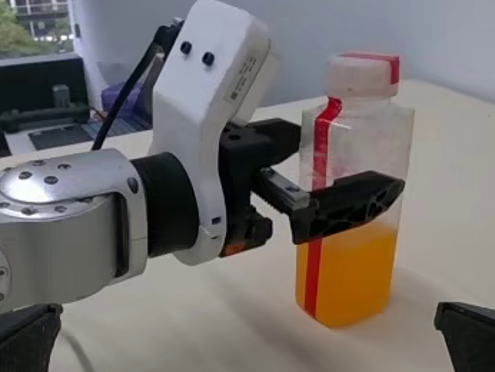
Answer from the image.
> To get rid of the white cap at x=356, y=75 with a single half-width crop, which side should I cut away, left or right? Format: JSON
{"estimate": "right"}
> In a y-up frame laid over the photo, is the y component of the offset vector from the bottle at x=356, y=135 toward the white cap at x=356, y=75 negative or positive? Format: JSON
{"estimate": "positive"}
